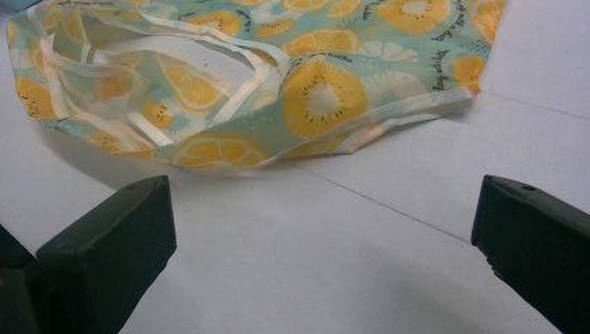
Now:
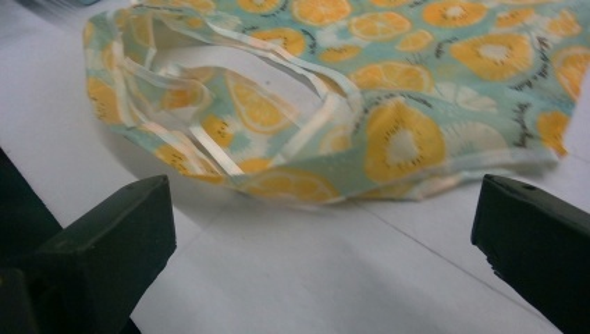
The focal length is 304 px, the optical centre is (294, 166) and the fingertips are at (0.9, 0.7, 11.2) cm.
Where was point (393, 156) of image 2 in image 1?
[314, 110]
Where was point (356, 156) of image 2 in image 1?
[276, 113]
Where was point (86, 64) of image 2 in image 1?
[13, 64]
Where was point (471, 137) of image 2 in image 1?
[391, 85]
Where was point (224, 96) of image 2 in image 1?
[160, 81]
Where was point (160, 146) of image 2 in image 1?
[92, 131]
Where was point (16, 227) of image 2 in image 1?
out of view
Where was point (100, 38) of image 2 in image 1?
[25, 36]
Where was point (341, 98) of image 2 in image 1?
[271, 67]
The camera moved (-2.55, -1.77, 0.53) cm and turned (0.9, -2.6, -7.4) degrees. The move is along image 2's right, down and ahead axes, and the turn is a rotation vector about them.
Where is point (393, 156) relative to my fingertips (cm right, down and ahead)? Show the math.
Same point in image 1: (314, 110)
Lens distortion: small
Without the rotation = (314, 110) rotated by (-0.9, 2.6, 7.4) degrees = (335, 119)
Shift in x = 335 - 393 = -58 px
Pixels from centre = 335 - 294 = 41 px
Depth = (focal length * move right - pixels from centre * move ahead) / shift = (304 * (-2.55) - 41 * 0.53) / (-58) = (-775.2 - 21.73) / (-58) = -796.93 / (-58) = 13.7 cm
Right of the camera = (x - centre x) * depth / focal length = (393 - 294) * 13.7 / 304 = 4.5 cm
Down from the camera = (y - centre y) * depth / focal length = (156 - 166) * 13.7 / 304 = -0.5 cm
Offset = (right, down, depth) - fingertips = (4.5, -0.5, 13.7) - (0.9, 0.7, 11.2) = (3.6, -1.2, 2.5) cm
Is that point where the fingertips would close? no
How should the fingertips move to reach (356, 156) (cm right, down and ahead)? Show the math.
Same point in image 1: (276, 113)
Lens distortion: small
Without the rotation = (276, 113) rotated by (-0.9, 2.6, 7.4) degrees = (296, 117)
Shift in x = 296 - 356 = -60 px
Pixels from centre = 296 - 294 = 2 px
Depth = (focal length * move right - pixels from centre * move ahead) / shift = (304 * (-2.55) - 2 * 0.53) / (-60) = (-775.2 - 1.06) / (-60) = -776.26 / (-60) = 12.9 cm
Right of the camera = (x - centre x) * depth / focal length = (356 - 294) * 12.9 / 304 = 2.6 cm
Down from the camera = (y - centre y) * depth / focal length = (156 - 166) * 12.9 / 304 = -0.4 cm
Offset = (right, down, depth) - fingertips = (2.6, -0.4, 12.9) - (0.9, 0.7, 11.2) = (1.7, -1.1, 1.7) cm
Is that point where the fingertips would close? no
